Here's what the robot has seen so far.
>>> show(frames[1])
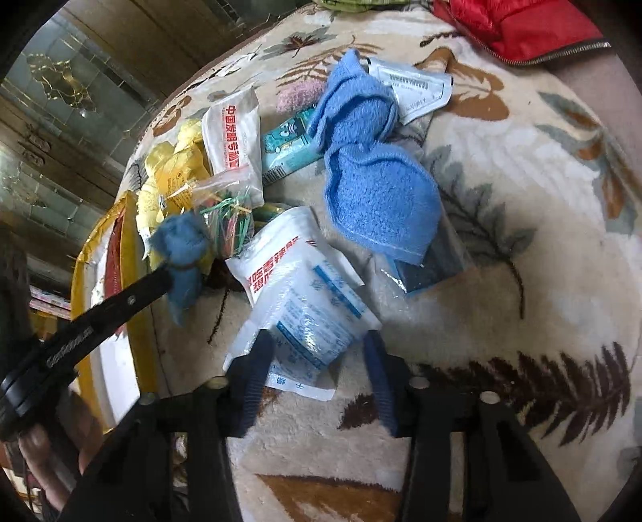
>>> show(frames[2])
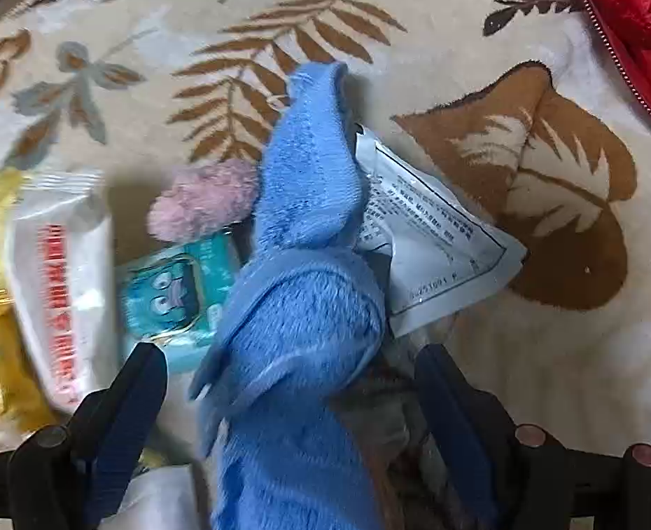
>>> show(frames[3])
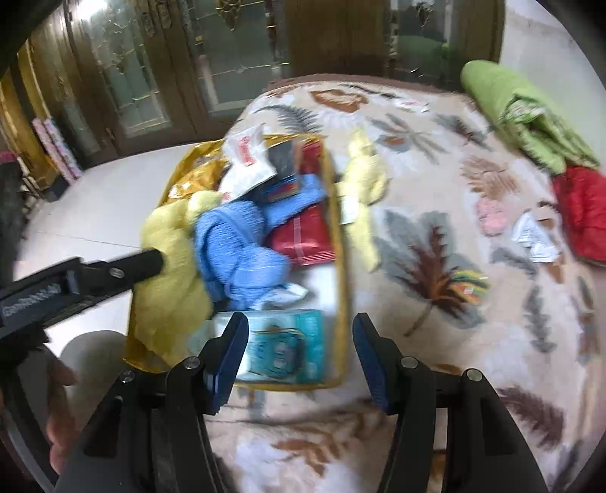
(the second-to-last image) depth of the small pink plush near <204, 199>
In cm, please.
16.6 centimetres
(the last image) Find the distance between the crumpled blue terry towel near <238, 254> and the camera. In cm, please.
17.9 centimetres
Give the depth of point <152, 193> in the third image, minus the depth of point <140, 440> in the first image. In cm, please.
96.6 centimetres
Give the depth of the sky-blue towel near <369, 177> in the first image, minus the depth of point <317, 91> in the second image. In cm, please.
-5.6 centimetres
